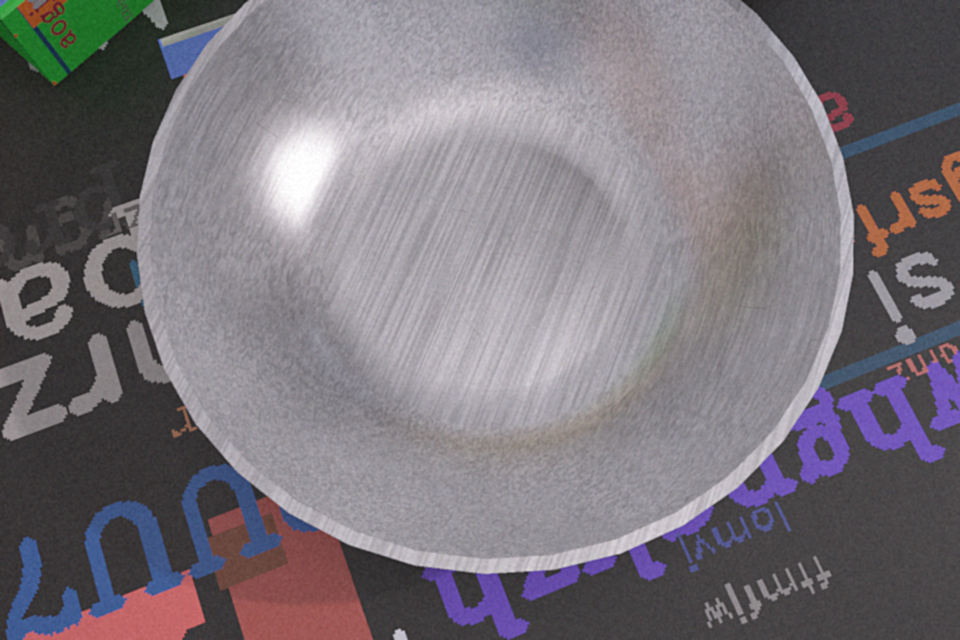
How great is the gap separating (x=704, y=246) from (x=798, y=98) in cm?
4.5

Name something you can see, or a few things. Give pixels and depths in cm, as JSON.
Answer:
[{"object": "bowl", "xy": [495, 266], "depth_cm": 26.7}]

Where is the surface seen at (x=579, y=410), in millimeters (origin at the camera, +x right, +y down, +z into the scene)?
(26, 24, 253)

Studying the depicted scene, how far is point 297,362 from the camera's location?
249mm

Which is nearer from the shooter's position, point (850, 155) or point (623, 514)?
point (623, 514)

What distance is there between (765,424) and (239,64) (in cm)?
16.0

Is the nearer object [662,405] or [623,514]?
[623,514]

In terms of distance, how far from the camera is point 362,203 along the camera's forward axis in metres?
0.27

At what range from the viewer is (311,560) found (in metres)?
0.25

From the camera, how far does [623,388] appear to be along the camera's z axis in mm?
253

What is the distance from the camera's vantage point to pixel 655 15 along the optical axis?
0.858 feet

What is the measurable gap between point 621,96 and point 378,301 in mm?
90

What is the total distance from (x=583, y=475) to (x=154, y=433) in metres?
0.12

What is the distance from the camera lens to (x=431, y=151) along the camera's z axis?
27.7 centimetres

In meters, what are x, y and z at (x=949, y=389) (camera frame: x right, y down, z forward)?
(0.126, 0.019, 0.260)

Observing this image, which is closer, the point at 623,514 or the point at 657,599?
the point at 623,514

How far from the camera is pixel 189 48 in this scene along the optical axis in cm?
29.3

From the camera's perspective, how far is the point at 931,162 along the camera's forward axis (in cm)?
28.0
